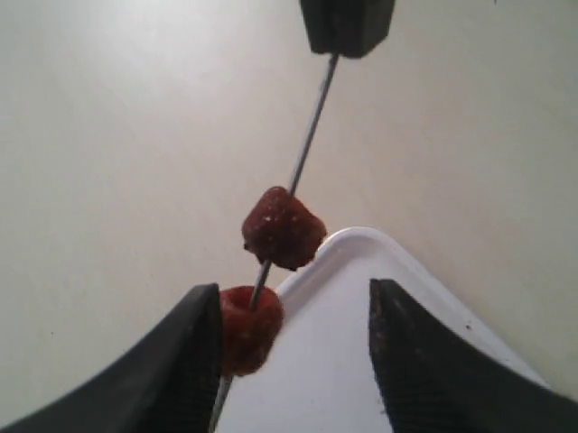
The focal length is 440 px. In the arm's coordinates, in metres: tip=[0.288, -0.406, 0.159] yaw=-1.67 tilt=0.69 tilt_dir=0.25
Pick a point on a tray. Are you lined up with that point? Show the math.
Tray: pixel (316, 385)
Going straight down, the gripper lands at: (363, 322)
Offset right in the image ≈ -0.031 m
Offset up in the image ≈ -0.037 m
Image right, in the arm's axes = (cos(yaw), sin(yaw)) = (cos(-1.67), sin(-1.67)) = (-0.099, -0.995)
Image up, in the arm's axes = (-sin(yaw), cos(yaw)) = (0.995, -0.099)
Move = offset right · image right + offset up · image up = -0.031 · (-0.099, -0.995) + (-0.037) · (0.995, -0.099) = (-0.034, 0.035) m
Goal = tip + move = (0.288, -0.406) + (-0.034, 0.035) = (0.254, -0.371) m
Distance to move = √((-0.034)² + 0.035²) = 0.049 m
Lined up (within 0.02 m)? 0.049 ≥ 0.02, so no
